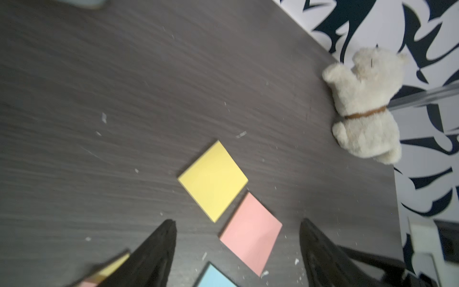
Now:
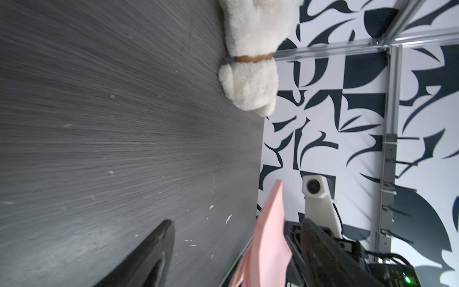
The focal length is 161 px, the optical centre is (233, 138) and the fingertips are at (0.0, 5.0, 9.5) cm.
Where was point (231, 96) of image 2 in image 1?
[346, 146]
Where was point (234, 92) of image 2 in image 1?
[349, 142]
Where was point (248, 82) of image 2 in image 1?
[362, 133]
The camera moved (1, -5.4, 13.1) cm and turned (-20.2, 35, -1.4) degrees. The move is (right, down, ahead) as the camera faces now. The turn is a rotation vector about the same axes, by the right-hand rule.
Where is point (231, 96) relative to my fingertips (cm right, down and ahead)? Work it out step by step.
Same point in image 1: (346, 146)
Lens distortion: small
With the camera's turn undone = (346, 146) rotated by (20.2, -35, 1.4) degrees = (235, 91)
Shift in y = 91 - 96 = -5 px, too small to triangulate
Depth by eye ~ 33.2 cm
Right of the camera ~ -0.4 cm
Down from the camera ~ -8.0 cm
From the fingertips = (right, down, depth) - fingertips = (-0.4, -8.0, 33.2) - (0.0, 5.0, 9.5) = (-0.4, -13.0, 23.7) cm
If I closed now, would that point be between the fingertips? no
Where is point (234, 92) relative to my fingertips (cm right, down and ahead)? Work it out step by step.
Same point in image 1: (349, 142)
Lens distortion: small
With the camera's turn undone = (349, 142) rotated by (20.2, -35, 1.4) degrees = (237, 88)
Shift in y = 88 - 92 = -4 px, too small to triangulate
Depth by eye ~ 32.2 cm
Right of the camera ~ 0.2 cm
Down from the camera ~ -8.6 cm
From the fingertips = (right, down, depth) - fingertips = (0.2, -8.6, 32.2) - (0.0, 5.0, 9.5) = (0.2, -13.6, 22.7) cm
If I closed now, would that point be between the fingertips? no
